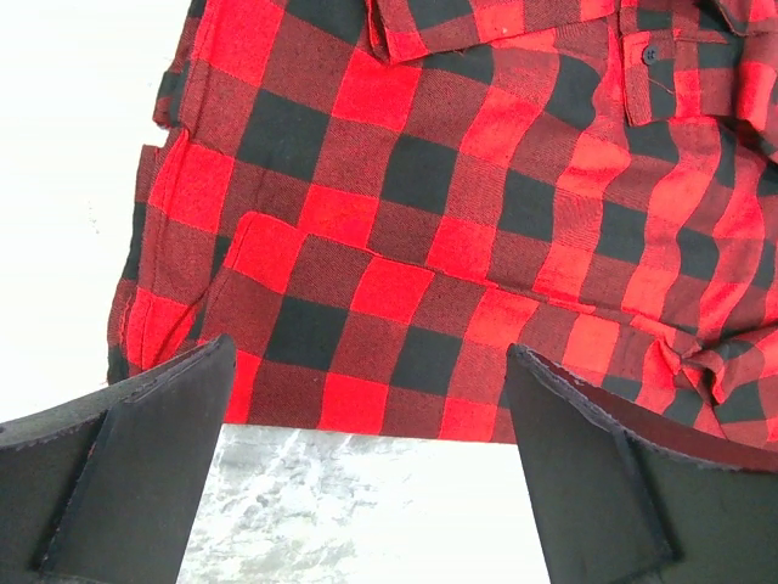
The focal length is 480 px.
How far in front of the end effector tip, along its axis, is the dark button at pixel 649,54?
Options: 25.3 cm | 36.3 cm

25.3 cm

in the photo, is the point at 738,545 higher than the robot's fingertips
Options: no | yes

no

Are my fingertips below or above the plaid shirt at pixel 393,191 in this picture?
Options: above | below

below

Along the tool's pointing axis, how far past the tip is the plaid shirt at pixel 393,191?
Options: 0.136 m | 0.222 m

0.136 m

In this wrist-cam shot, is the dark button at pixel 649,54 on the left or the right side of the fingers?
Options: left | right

right

